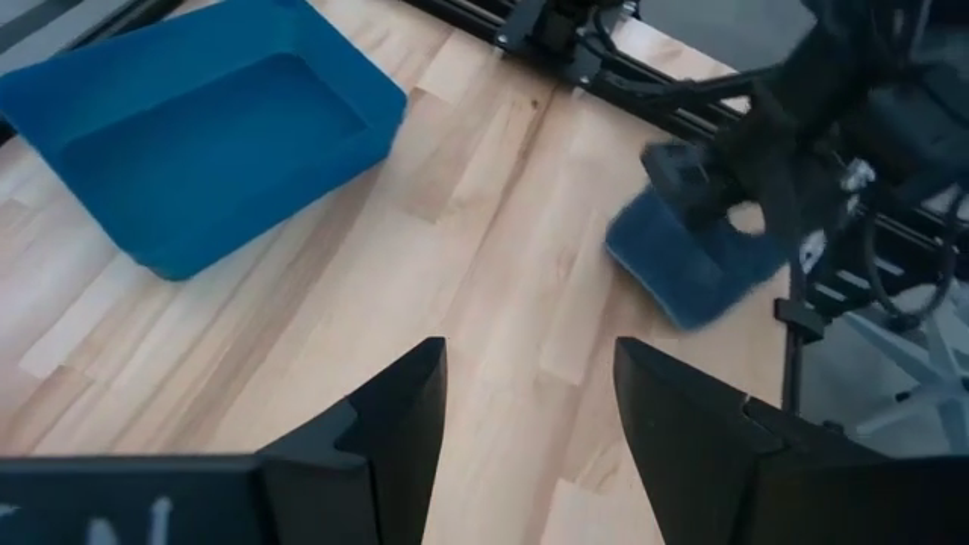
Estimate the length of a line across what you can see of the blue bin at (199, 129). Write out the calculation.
Real size ≈ 26.5 cm
Edge pixels: (71, 191), (335, 31)
Size in the image = √((335 − 71)² + (191 − 31)²) = 309 px
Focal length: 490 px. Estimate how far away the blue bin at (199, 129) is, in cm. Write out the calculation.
Depth = focal length × real size / size in the image = 490 × 26.5 / 309 = 42.0 cm
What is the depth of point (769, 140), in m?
0.358
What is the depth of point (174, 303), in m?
0.378
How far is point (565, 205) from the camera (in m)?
0.520
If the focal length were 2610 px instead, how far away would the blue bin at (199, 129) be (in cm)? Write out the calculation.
Depth = focal length × real size / size in the image = 2610 × 26.5 / 309 = 223.8 cm
